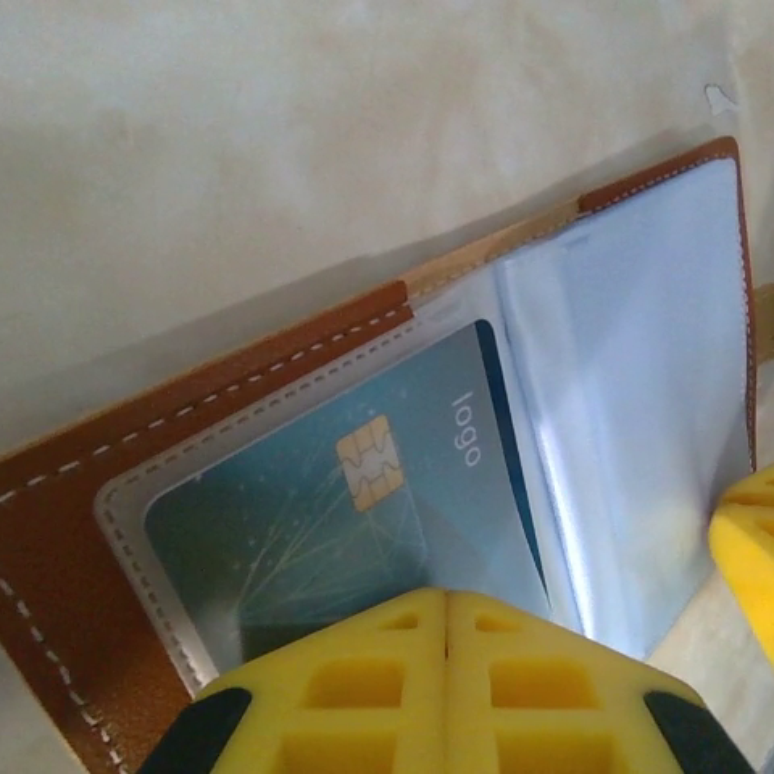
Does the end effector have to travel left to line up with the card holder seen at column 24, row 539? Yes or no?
yes
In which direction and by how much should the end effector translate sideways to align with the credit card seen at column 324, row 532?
left: 15 mm
